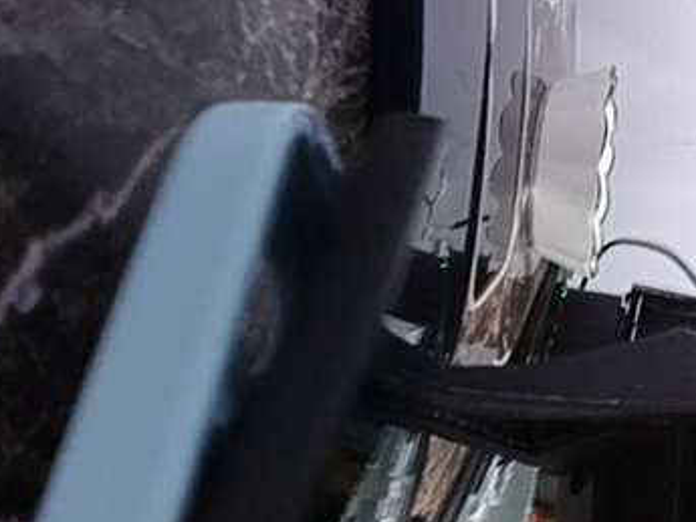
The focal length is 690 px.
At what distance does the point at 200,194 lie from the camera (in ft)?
0.262

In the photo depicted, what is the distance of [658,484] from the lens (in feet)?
0.527

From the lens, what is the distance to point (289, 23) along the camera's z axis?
0.127m

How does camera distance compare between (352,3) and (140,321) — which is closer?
(140,321)

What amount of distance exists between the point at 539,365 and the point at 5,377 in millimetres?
116

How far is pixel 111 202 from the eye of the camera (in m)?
0.092

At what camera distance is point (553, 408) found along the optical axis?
0.483 ft

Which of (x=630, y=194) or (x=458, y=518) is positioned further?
(x=630, y=194)

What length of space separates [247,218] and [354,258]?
1.5 cm

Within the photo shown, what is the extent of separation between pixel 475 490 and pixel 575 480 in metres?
0.247

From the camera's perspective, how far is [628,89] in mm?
648

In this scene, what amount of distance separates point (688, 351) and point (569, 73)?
456mm

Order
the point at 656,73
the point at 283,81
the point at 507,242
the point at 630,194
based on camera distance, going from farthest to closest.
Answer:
the point at 630,194 → the point at 656,73 → the point at 507,242 → the point at 283,81

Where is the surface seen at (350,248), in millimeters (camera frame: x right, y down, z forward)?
(0, -2, 86)

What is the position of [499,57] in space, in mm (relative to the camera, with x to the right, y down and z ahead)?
(55, -71, 234)

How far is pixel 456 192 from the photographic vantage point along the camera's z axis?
0.206 m

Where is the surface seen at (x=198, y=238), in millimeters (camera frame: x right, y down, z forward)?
(-17, -2, 77)

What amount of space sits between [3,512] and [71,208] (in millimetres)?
43

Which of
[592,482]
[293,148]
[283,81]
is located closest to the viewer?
[293,148]

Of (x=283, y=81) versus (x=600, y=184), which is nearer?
(x=283, y=81)

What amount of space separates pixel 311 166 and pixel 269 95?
0.035 metres

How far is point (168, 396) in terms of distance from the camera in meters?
0.067

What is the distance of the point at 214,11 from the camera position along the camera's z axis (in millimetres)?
105
